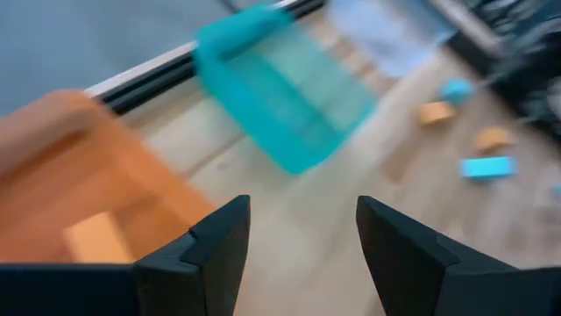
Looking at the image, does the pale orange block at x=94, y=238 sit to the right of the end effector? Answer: No
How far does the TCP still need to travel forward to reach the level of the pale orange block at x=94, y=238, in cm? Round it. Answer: Approximately 8 centimeters
